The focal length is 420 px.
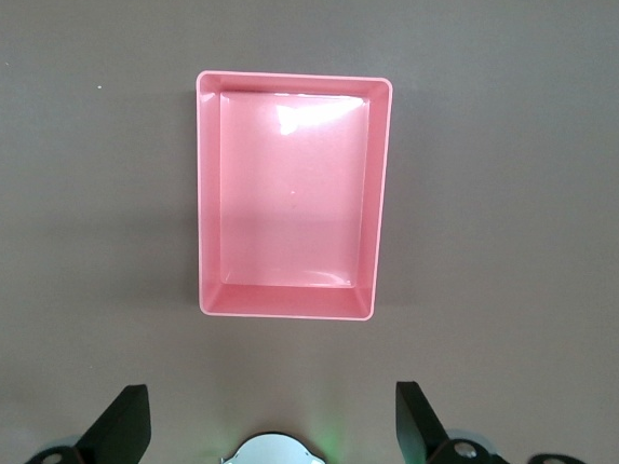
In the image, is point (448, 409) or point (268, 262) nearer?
point (268, 262)

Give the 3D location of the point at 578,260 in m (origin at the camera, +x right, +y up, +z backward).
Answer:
(0.433, -0.046, -0.677)

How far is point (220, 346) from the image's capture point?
0.70 m

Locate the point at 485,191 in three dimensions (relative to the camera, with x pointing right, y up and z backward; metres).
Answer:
(0.271, 0.062, -0.648)

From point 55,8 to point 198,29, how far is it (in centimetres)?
20.1

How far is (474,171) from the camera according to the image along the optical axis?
0.64 meters

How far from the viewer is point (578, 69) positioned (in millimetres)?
611

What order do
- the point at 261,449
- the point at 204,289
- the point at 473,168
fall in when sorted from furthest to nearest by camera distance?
the point at 261,449
the point at 473,168
the point at 204,289

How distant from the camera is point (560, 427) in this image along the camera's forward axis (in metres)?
0.75

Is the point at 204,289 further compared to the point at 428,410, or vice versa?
the point at 204,289

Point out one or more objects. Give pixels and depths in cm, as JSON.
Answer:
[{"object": "pink bin", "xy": [205, 193], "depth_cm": 56.7}]

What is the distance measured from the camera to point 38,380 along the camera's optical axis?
70.7cm

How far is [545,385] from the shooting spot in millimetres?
727

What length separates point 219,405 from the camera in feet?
2.37

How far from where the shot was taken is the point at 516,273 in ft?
2.23

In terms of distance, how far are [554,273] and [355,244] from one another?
0.33 metres

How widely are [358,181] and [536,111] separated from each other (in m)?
0.28

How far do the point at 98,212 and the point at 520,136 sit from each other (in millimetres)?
654
